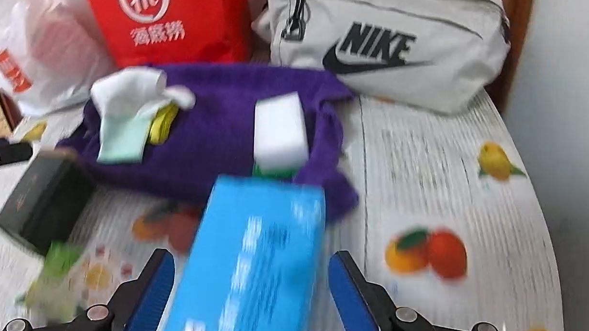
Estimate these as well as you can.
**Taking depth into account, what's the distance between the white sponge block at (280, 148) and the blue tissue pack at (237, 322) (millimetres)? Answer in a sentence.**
The actual distance between the white sponge block at (280, 148) and the blue tissue pack at (237, 322) is close to 166 mm.

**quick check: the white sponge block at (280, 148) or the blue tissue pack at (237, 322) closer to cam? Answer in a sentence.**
Comparing the white sponge block at (280, 148) with the blue tissue pack at (237, 322), the nearer to the camera is the blue tissue pack.

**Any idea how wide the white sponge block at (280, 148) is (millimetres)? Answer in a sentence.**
The width across the white sponge block at (280, 148) works out to 52 mm.

